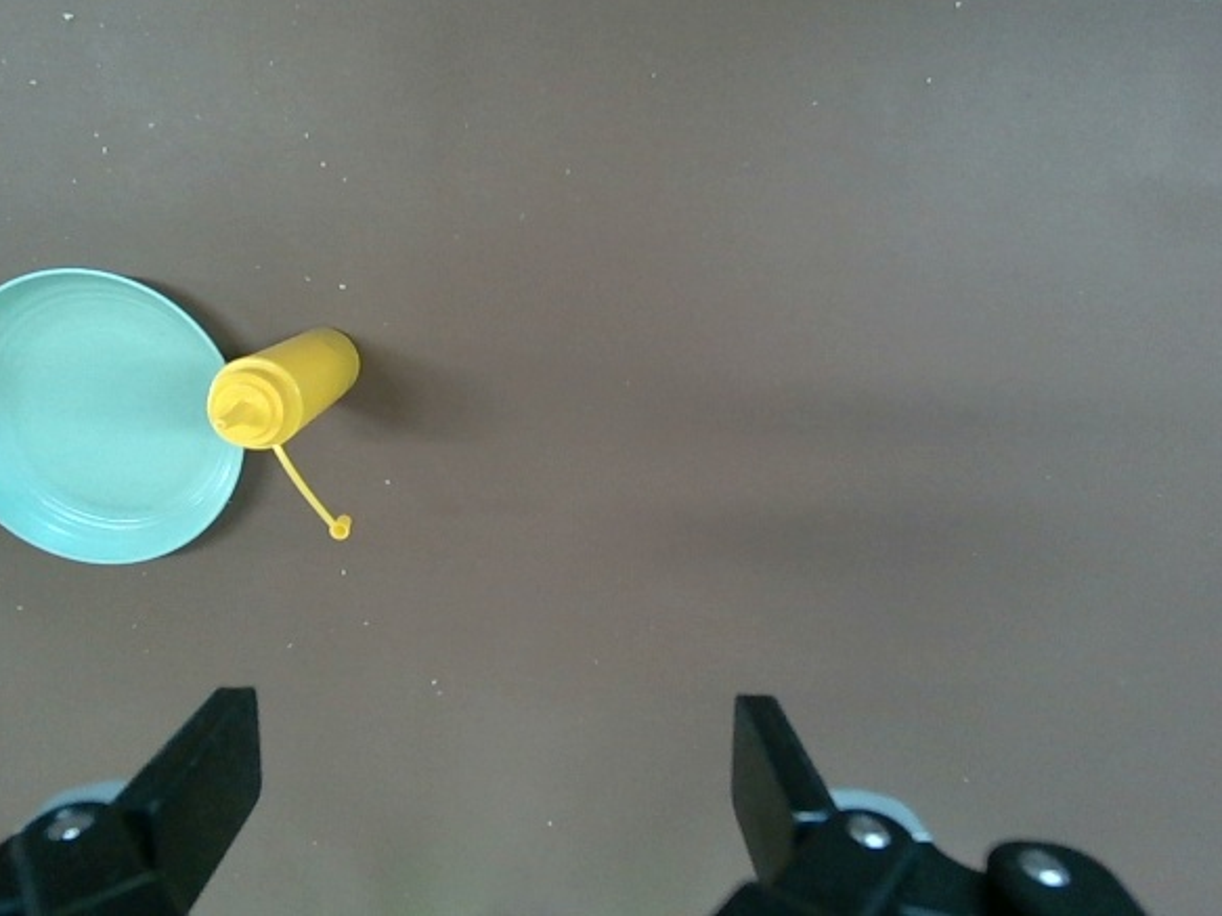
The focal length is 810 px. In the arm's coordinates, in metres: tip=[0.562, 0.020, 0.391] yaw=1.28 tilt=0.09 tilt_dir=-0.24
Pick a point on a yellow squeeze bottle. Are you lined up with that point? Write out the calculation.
Yellow squeeze bottle: at (273, 390)
Spot straight below the gripper: (531, 385)
Error right in the picture: about -0.123 m
Error up in the picture: about 0.025 m
Picture right, in the arm's axes = (cos(yaw), sin(yaw)) = (cos(1.28), sin(1.28)) = (0.287, 0.958)
Picture up, in the arm's axes = (-sin(yaw), cos(yaw)) = (-0.958, 0.287)
Move = error right * picture right + error up * picture up = -0.123 * (0.287, 0.958) + 0.025 * (-0.958, 0.287) = (-0.059, -0.111) m
New position = tip + move = (0.562, 0.020) + (-0.059, -0.111) = (0.503, -0.091) m
Length of the move = sqrt((-0.059)^2 + (-0.111)^2) = 0.126 m
Lined up (within 0.02 m)? 0.126 >= 0.02, so no
